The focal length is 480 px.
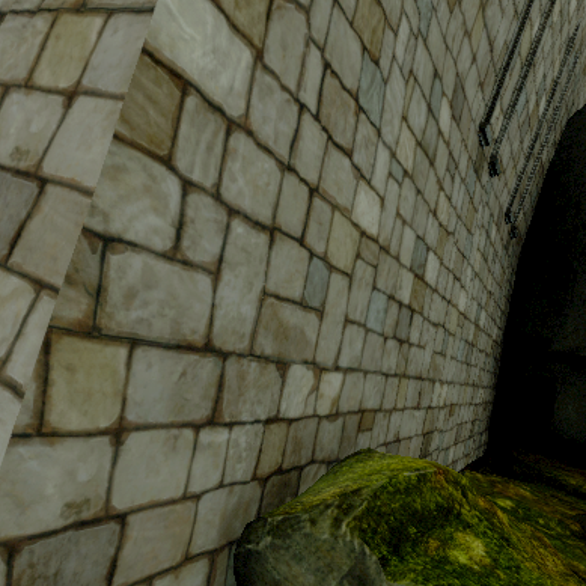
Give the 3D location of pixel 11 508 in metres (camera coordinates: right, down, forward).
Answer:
(-0.93, 0.72, 1.52)

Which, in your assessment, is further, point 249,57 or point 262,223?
point 262,223

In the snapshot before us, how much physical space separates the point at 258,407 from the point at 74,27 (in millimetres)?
1943

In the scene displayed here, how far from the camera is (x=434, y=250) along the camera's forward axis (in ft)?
17.8

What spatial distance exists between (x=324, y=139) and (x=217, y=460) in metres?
1.97

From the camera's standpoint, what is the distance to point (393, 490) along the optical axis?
2.46 m

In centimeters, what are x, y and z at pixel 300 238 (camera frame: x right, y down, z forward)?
(5, -30, 294)

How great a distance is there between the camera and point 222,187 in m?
2.30

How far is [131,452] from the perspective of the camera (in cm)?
192

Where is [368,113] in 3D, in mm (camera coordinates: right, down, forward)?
(529, -1214, 3572)

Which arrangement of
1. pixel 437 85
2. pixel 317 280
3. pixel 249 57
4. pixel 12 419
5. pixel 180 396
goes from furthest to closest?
pixel 437 85 > pixel 317 280 > pixel 249 57 > pixel 180 396 > pixel 12 419

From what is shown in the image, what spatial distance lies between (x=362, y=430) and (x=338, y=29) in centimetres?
297

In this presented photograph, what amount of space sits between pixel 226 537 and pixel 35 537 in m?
1.23

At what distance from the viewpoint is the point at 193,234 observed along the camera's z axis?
2.14 metres

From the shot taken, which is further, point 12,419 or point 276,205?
point 276,205

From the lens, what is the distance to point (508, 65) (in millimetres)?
6740

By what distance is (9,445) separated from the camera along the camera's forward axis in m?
1.52

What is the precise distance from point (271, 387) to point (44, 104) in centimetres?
173

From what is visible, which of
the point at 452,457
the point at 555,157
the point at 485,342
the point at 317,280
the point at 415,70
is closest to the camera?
the point at 317,280

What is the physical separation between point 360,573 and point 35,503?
1.38 m

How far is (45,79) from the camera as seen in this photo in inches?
83.7

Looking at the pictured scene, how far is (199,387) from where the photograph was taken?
2.25 m

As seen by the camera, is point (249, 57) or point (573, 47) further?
point (573, 47)
